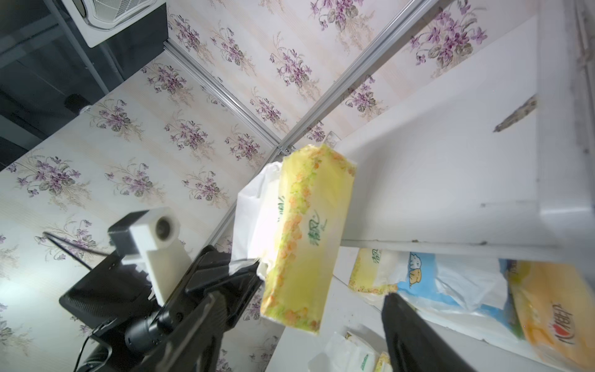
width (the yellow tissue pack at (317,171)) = 5.0 centimeters.
